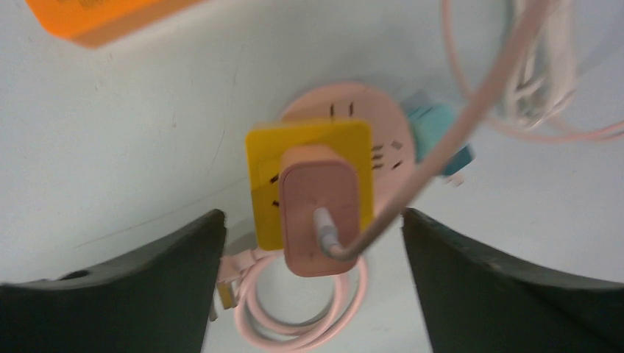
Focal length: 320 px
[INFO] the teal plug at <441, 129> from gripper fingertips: 11.3 cm
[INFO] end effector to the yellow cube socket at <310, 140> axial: 2.3 cm
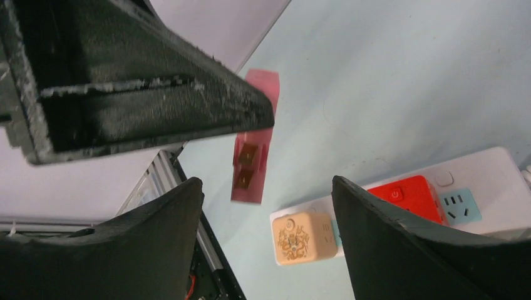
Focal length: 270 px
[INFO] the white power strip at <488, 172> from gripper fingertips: 25.3 cm
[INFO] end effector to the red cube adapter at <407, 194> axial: 4.9 cm
